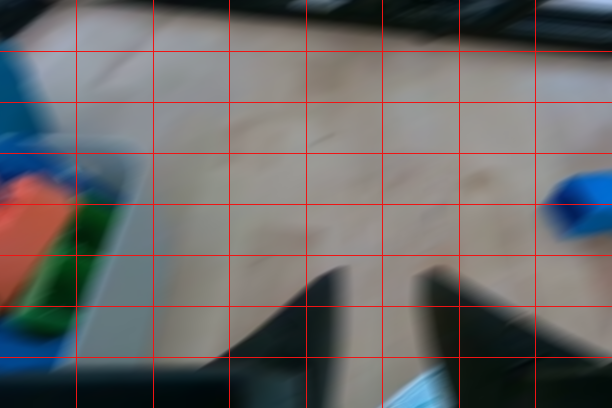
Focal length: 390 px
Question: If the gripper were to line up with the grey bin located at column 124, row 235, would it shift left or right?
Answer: left

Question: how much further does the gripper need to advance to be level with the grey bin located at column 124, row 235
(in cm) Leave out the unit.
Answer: 6.2

